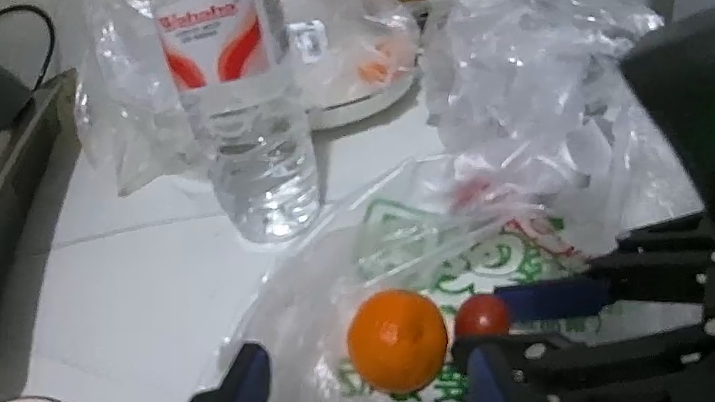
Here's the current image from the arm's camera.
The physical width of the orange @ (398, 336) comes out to 1.6 inches.
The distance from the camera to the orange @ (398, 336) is 6.6 inches.
